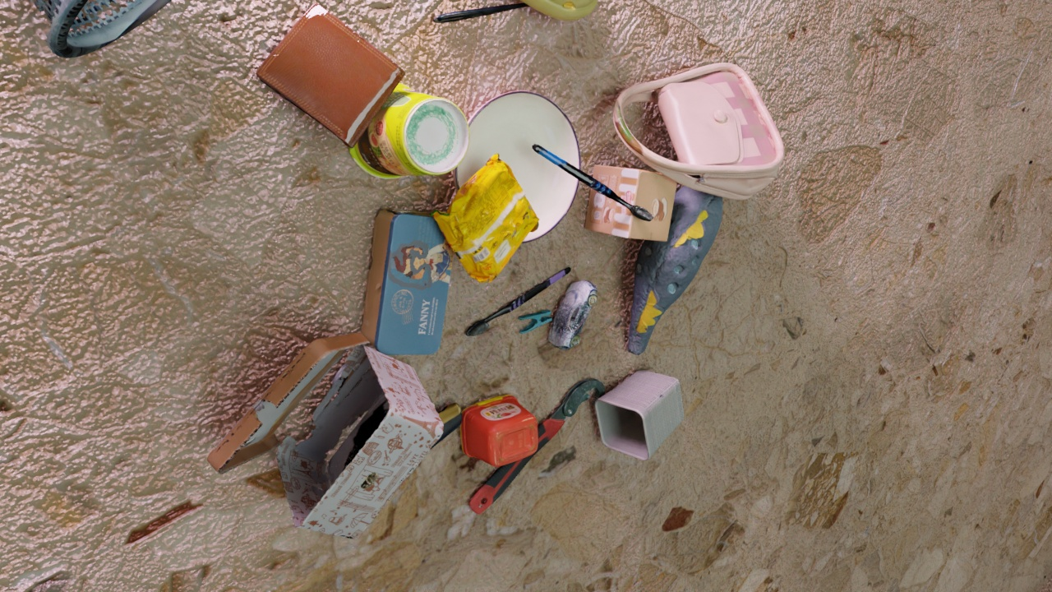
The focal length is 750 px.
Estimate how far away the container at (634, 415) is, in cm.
116.2
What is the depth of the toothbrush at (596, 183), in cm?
97.1
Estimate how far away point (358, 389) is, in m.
0.903
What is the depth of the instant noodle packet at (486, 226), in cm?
89.8
